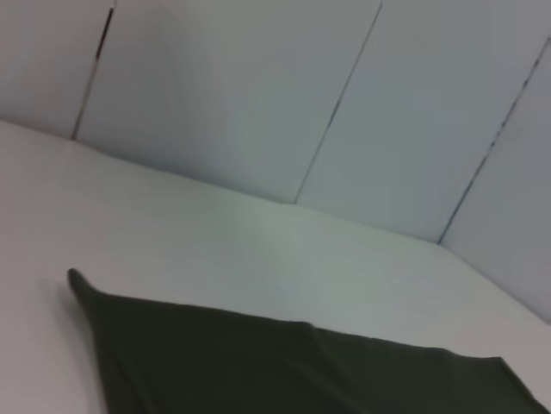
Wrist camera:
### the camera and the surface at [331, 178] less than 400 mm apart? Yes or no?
no

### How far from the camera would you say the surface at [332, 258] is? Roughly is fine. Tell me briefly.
It's about 768 mm away.

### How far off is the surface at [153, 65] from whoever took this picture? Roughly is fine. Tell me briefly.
Approximately 792 mm.

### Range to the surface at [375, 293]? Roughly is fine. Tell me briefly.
It's 706 mm away.

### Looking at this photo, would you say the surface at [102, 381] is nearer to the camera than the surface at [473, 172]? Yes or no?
yes

